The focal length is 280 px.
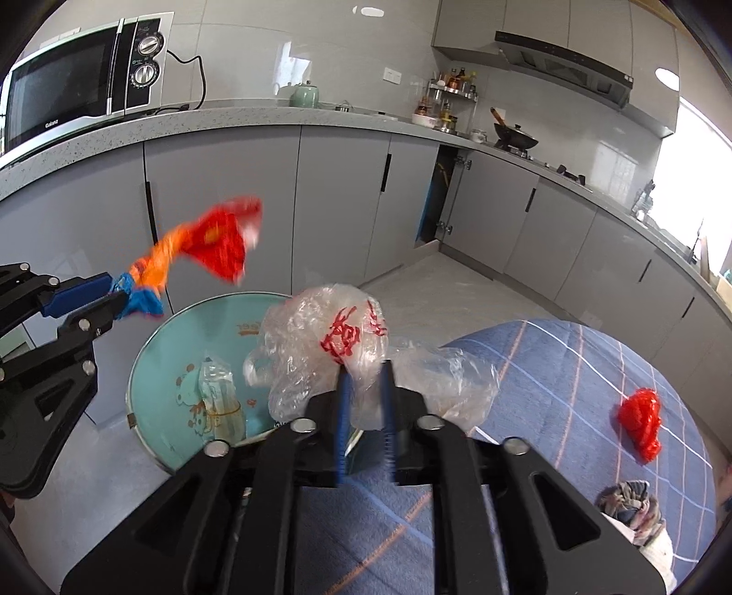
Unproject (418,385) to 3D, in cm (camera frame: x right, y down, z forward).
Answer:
(2.4, 3.7, 11.7)

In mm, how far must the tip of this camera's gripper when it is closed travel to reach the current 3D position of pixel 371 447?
75

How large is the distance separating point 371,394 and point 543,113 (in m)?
2.291

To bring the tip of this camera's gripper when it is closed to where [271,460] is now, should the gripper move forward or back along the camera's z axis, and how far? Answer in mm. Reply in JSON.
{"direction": "back", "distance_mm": 70}

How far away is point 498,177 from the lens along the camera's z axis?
4.555ft

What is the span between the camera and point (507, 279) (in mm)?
1618

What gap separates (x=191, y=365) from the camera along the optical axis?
0.281 meters

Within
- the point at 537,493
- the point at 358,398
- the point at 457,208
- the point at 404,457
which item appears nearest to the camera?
the point at 537,493

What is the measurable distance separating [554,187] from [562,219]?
184 mm

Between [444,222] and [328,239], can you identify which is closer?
[328,239]

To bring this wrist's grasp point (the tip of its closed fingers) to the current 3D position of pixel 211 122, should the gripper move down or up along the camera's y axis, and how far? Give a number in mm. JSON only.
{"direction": "up", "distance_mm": 384}

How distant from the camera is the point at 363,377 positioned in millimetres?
111

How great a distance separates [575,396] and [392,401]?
26.3 centimetres

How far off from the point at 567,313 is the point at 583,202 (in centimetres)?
67.9

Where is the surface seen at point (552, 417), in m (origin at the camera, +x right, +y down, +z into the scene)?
(0.176, 0.109, 0.202)

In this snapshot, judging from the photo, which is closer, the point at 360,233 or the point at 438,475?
the point at 438,475

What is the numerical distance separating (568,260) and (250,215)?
1.676 m

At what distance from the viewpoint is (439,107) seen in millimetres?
1748

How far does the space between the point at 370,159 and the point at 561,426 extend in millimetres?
902

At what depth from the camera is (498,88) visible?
4.943 ft

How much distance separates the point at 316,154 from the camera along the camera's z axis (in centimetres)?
69.3

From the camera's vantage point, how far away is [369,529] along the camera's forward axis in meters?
0.118

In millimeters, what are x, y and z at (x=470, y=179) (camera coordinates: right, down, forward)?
(653, -724, 1508)

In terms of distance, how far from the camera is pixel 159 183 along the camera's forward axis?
0.419 meters

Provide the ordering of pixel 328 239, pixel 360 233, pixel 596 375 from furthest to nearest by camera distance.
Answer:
pixel 360 233 > pixel 328 239 > pixel 596 375

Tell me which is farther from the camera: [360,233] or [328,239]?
[360,233]

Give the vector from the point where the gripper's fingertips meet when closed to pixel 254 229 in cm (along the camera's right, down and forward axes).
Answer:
(-9.3, -9.7, 9.5)
